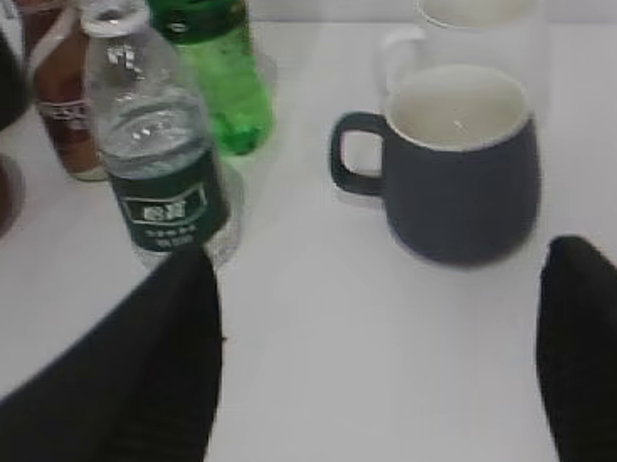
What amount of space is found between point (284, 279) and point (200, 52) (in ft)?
0.495

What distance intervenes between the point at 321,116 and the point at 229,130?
0.231ft

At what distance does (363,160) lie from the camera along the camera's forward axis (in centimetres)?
50.8

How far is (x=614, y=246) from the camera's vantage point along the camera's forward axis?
425mm

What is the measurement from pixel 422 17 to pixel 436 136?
8.3 centimetres

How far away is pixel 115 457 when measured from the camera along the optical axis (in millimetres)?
82

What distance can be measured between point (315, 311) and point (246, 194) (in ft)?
0.344

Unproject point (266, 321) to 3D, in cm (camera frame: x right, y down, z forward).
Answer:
(-2.1, 4.5, 42.9)

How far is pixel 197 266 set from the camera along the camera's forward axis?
11.1cm

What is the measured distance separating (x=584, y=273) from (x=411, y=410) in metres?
0.286

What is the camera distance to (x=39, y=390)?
3.38 inches

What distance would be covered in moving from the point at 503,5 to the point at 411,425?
28.3 centimetres

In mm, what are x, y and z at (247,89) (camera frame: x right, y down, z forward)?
(-39, -90, 529)

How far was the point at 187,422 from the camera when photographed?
108mm

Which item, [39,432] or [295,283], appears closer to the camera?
[39,432]

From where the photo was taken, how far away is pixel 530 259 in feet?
1.405

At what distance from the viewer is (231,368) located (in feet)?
1.351

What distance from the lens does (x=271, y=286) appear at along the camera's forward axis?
1.461ft

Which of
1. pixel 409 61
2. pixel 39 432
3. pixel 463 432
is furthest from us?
pixel 409 61

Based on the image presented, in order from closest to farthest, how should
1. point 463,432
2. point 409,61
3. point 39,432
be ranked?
point 39,432 < point 463,432 < point 409,61

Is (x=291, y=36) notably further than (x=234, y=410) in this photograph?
Yes

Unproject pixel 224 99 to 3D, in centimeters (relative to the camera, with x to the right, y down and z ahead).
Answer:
(-5.3, -8.2, 52.0)
